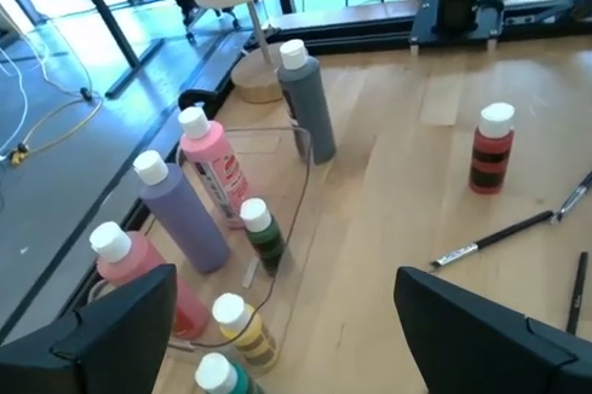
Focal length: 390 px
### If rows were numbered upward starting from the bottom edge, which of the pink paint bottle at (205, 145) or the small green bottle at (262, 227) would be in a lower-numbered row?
the small green bottle

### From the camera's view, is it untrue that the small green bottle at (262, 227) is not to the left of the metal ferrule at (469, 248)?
yes

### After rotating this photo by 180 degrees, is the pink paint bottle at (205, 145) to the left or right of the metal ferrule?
right

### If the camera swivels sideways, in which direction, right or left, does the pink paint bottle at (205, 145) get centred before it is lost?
left

